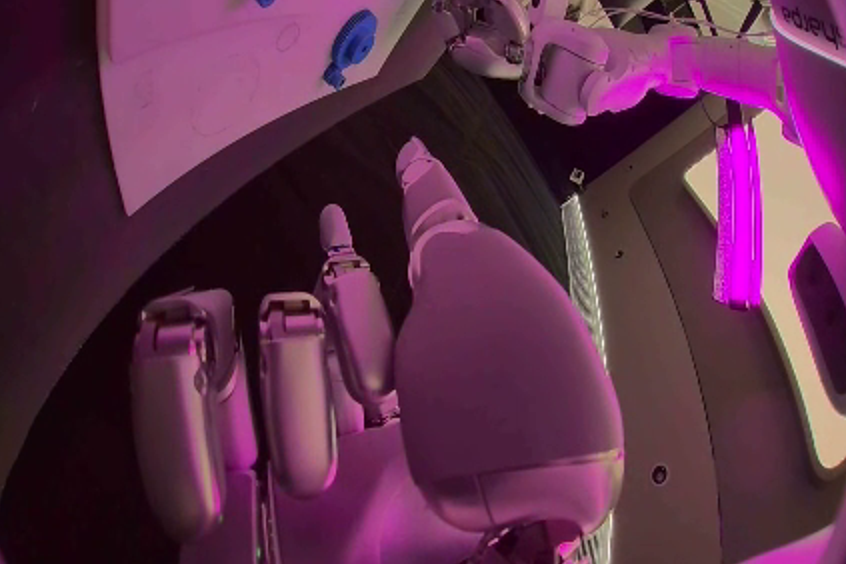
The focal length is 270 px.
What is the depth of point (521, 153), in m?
2.34
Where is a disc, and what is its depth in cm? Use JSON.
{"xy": [353, 43], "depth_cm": 24.3}
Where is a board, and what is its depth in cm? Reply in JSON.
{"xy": [193, 87], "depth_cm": 12.5}
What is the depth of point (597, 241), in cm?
183.0
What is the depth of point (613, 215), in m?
1.81
